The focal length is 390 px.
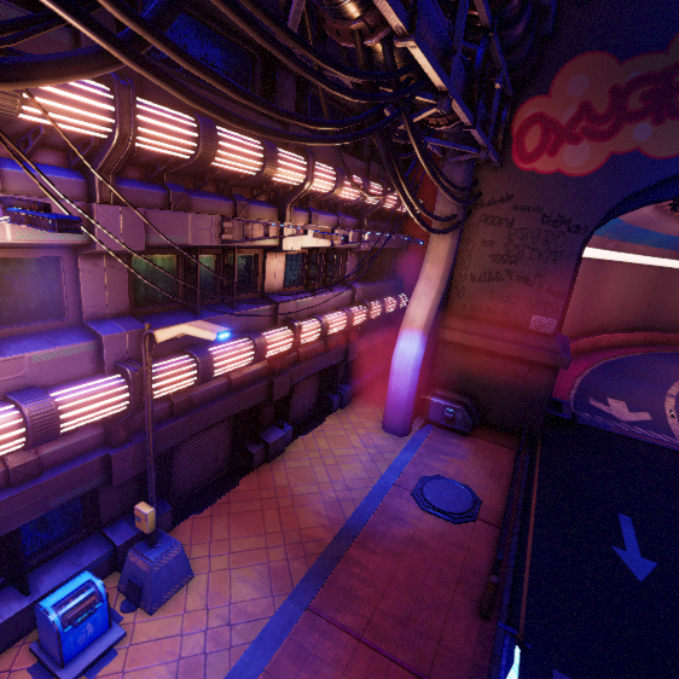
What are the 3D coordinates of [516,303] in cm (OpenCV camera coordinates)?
(746, -149, 1584)

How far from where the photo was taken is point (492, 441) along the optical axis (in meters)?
15.7

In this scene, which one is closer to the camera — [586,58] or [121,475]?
[121,475]

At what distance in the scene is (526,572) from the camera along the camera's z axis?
9848 mm

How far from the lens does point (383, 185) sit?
47.7 feet

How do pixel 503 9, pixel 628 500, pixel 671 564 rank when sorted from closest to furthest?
pixel 503 9
pixel 671 564
pixel 628 500

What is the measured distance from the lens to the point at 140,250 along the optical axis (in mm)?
7366

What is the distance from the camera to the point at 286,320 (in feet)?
38.2

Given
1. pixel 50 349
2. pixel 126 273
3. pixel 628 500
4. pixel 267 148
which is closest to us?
pixel 50 349

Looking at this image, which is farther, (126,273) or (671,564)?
(671,564)

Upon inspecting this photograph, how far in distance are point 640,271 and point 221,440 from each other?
129ft

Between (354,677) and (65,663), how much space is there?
5.00 m

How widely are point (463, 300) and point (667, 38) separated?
10673 mm

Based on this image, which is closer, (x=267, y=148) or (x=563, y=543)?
(x=267, y=148)

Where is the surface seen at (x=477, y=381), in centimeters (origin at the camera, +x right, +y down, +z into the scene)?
(619, 185, 1686)

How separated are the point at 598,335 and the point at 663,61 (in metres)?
25.4

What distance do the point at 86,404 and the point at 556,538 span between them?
41.0 ft

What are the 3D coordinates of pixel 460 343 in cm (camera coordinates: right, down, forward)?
(535, 19, 1664)

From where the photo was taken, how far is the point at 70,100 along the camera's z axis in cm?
552

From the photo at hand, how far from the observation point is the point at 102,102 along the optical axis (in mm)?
5848

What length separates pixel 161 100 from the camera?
715 centimetres

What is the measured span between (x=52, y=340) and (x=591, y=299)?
1383 inches

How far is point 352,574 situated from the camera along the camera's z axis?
9.14 m
